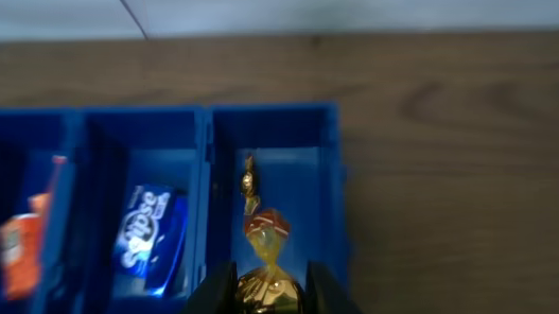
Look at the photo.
Q: Tell me the distance between the camera and point (175, 133). Measure in millimeters. Answer in a sentence.
A: The depth is 301 mm.
Q: Tell me the distance between the camera and point (231, 147). Measure in millimeters. Answer in a sentence.
A: The depth is 315 mm.
Q: Tell me the distance between the camera and point (359, 32). Measure in millimeters. Answer in a sentence.
A: The depth is 379 mm.
Q: Tell me the distance between the camera and point (191, 144). Measure in millimeters. Answer in a sentence.
A: The depth is 324 mm.
